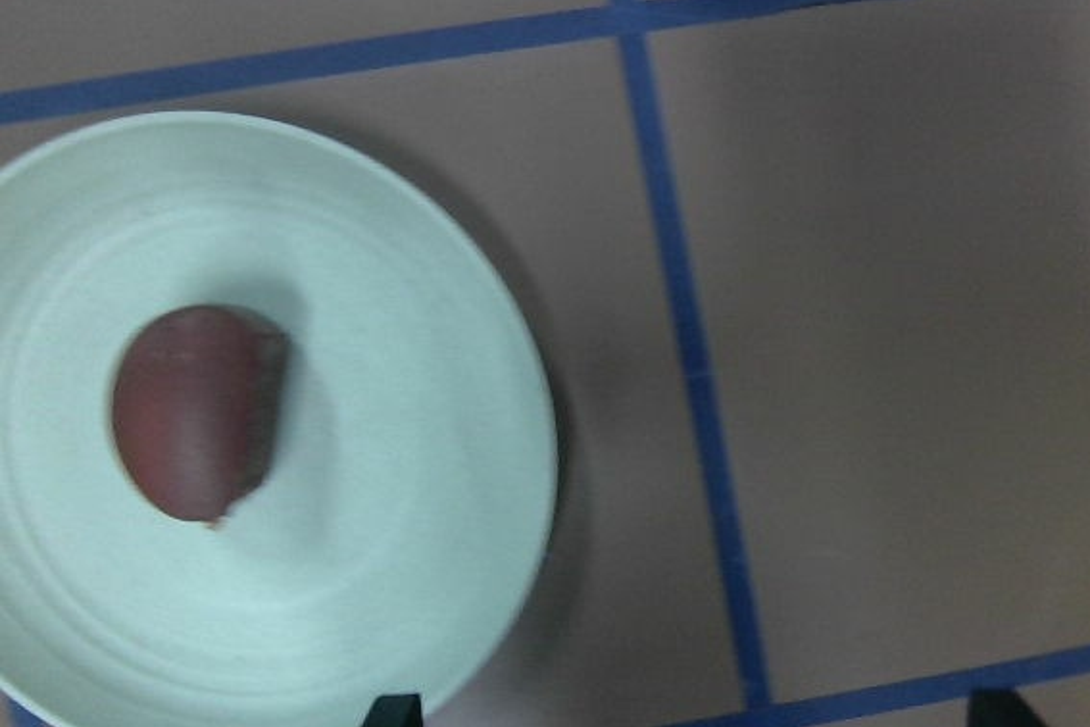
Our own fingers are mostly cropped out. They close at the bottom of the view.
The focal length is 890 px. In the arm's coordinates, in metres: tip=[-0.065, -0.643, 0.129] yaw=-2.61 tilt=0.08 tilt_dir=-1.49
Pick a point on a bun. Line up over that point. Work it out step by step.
Bun: pixel (198, 414)
Going straight down, the gripper lands at: (647, 553)
Error right in the image ≈ -0.129 m
Error up in the image ≈ 0.050 m
Image right, in the arm's axes = (cos(yaw), sin(yaw)) = (cos(-2.61), sin(-2.61)) = (-0.862, -0.507)
Image up, in the arm's axes = (-sin(yaw), cos(yaw)) = (0.507, -0.862)
Move = error right * image right + error up * image up = -0.129 * (-0.862, -0.507) + 0.050 * (0.507, -0.862) = (0.137, 0.022) m
New position = tip + move = (-0.065, -0.643) + (0.137, 0.022) = (0.072, -0.621) m
Length of the move = sqrt(0.137^2 + 0.022^2) = 0.139 m
Lined up to begin with (within 0.02 m)? 0.139 >= 0.02, so no
